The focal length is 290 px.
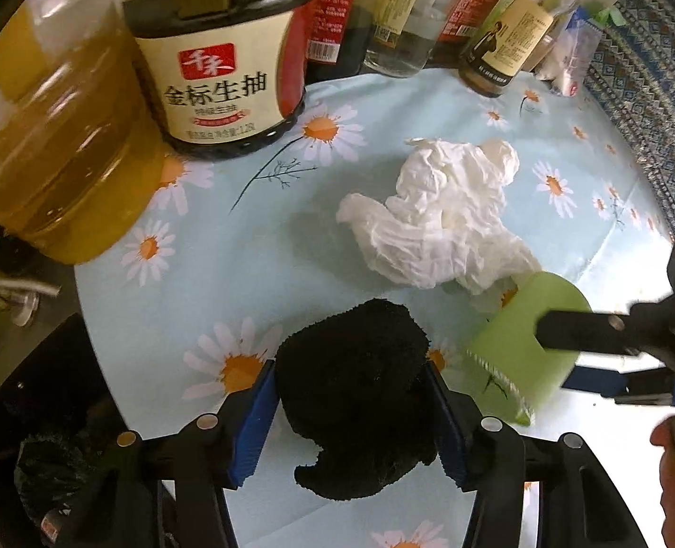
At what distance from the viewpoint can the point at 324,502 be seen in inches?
4.78

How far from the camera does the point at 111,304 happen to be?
0.129 meters

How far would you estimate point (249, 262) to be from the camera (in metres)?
0.150

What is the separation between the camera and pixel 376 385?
0.308 ft

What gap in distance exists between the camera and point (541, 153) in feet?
0.746

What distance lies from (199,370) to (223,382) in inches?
0.56

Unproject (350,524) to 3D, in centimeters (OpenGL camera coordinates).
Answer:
(0.6, -14.0, -11.9)

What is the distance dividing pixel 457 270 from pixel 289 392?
93mm

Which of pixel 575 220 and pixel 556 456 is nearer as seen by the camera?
pixel 556 456

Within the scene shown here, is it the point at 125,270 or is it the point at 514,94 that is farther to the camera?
the point at 514,94

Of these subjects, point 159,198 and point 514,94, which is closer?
point 159,198

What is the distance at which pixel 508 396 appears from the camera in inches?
6.07

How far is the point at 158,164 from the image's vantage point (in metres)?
0.146

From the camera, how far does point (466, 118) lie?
0.214 metres

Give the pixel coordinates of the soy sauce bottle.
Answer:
(223, 72)

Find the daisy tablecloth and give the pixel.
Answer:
(265, 242)

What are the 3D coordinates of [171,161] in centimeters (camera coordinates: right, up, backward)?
(-10.8, 7.4, -15.7)

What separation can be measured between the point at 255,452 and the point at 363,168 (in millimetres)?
165
